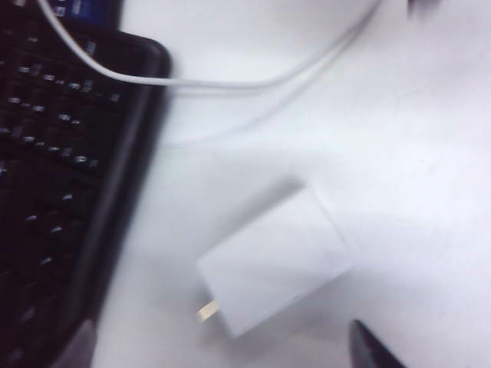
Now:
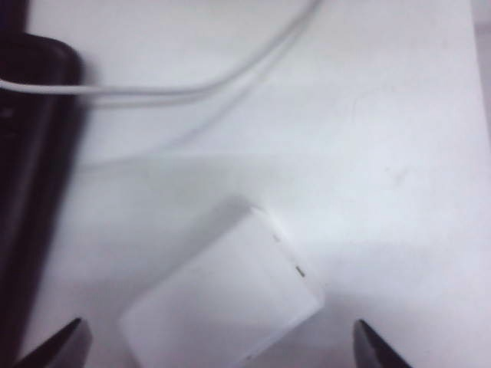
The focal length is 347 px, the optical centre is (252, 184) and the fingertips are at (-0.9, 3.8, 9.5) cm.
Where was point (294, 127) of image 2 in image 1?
[342, 121]
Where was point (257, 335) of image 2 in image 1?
[304, 281]
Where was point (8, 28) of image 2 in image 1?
[107, 27]
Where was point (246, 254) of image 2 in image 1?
[300, 219]
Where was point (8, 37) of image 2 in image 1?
[114, 36]
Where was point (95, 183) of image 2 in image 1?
[173, 159]
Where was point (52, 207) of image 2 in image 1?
[140, 177]
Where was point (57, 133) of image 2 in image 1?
[150, 116]
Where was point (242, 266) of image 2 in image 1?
[296, 228]
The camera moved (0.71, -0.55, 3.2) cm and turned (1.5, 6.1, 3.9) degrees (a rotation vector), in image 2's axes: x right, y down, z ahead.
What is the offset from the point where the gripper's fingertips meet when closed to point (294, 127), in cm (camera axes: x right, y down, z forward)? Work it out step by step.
Same point in image 1: (342, 121)
Lens distortion: small
With the camera's turn undone = (342, 121) rotated by (-1.5, -6.1, -3.9) degrees = (299, 127)
Shift in x = 299 - 294 = 5 px, too small to triangulate
Depth ≈ 15.7 cm
Right of the camera = (x - centre x) · depth / focal length = (294 - 252) · 15.7 / 347 = 1.9 cm
Down from the camera = (y - centre y) · depth / focal length = (127 - 184) · 15.7 / 347 = -2.6 cm
From the fingertips = (right, down, depth) - fingertips = (1.9, -2.6, 15.7) - (-0.9, 3.8, 9.5) = (2.8, -6.4, 6.2) cm
Would the fingertips close on that exact spot? no
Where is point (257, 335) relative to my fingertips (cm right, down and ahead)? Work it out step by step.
Same point in image 1: (304, 281)
Lens distortion: small
With the camera's turn undone = (304, 281) rotated by (-1.5, -6.1, -3.9) degrees = (274, 287)
Shift in y = 287 - 335 = -48 px
Pixels from centre = 287 - 184 = 103 px
Depth = (focal length · move down - pixels from centre · move ahead) / shift = (347 · (-0.55) - 103 · 3.2) / (-48) = (-190.85 - 329.6) / (-48) = -520.45 / (-48) = 10.8 cm
Right of the camera = (x - centre x) · depth / focal length = (257 - 252) · 10.8 / 347 = 0.2 cm
Down from the camera = (y - centre y) · depth / focal length = (335 - 184) · 10.8 / 347 = 4.7 cm
From the fingertips = (right, down, depth) - fingertips = (0.2, 4.7, 10.8) - (-0.9, 3.8, 9.5) = (1.1, 0.9, 1.3) cm
Would the fingertips close on that exact spot? maybe
